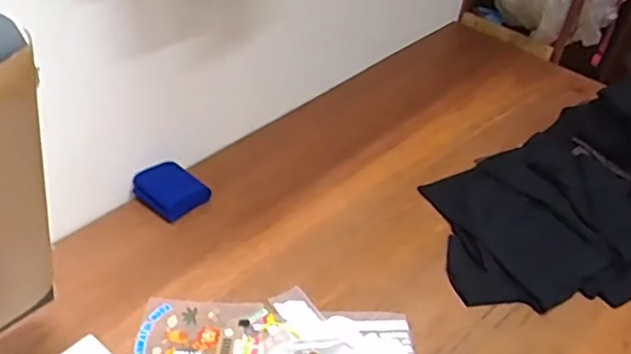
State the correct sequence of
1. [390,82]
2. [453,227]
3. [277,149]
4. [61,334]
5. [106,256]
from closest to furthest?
[61,334]
[106,256]
[453,227]
[277,149]
[390,82]

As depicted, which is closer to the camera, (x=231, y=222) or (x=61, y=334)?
(x=61, y=334)

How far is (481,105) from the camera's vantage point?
156.6 centimetres

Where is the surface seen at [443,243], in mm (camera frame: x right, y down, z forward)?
(243, 127, 1168)

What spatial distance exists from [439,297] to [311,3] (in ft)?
2.431

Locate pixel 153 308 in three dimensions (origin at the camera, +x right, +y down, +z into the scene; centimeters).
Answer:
(-26.6, 21.6, 98.7)

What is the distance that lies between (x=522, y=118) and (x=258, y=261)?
762mm

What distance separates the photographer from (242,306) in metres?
1.000

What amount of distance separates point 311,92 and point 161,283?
2.338 ft

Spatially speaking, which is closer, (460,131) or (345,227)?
(345,227)

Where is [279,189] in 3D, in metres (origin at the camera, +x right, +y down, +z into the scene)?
(-0.074, 0.026, 1.244)

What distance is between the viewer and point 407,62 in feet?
5.711

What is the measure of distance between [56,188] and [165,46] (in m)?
0.323

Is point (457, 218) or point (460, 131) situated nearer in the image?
point (457, 218)

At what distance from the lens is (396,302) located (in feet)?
3.560

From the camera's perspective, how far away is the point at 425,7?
178.4cm

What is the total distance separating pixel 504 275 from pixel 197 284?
550 millimetres

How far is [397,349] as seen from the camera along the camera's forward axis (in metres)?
0.976

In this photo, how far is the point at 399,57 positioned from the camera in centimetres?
175.7

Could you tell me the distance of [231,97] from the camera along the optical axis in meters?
1.307

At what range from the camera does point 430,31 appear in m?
1.814

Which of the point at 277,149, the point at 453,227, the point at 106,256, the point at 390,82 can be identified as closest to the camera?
the point at 106,256

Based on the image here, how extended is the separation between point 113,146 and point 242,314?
40.9 centimetres
